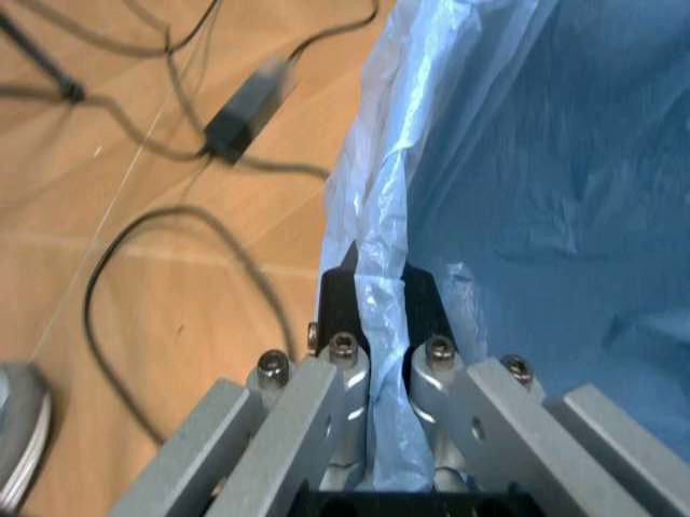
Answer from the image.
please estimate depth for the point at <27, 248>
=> 442 mm.
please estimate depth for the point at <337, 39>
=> 593 mm.
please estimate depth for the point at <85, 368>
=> 367 mm.
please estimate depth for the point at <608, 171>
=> 182 mm.
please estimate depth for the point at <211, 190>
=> 464 mm.
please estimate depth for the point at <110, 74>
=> 594 mm.
